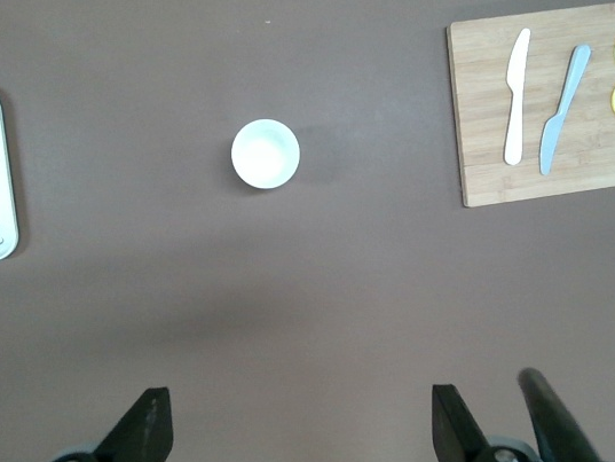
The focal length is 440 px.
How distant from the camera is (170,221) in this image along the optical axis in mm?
586

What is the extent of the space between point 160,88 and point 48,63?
0.137 meters

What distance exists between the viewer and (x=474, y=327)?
2.019 ft

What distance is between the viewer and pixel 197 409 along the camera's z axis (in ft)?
2.030

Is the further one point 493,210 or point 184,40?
point 493,210

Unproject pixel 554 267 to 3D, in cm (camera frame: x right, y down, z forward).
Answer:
(35.1, 5.2, 60.7)

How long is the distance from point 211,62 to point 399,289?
0.385m

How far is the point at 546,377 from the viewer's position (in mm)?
626

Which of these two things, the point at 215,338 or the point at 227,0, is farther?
the point at 215,338

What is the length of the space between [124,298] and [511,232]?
1.745 ft

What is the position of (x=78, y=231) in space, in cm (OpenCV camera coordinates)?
(-29.5, 0.0, 58.5)

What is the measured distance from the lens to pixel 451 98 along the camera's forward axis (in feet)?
1.888

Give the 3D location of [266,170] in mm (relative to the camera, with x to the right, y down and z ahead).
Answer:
(-47, -70, 512)

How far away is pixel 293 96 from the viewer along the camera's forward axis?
22.46 inches

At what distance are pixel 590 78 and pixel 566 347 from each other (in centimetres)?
37.9

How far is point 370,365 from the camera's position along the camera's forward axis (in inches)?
24.33

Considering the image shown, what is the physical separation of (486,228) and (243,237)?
33.1 centimetres

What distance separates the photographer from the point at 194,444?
0.625m

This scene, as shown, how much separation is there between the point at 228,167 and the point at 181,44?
0.163 meters

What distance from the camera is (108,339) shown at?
603 mm
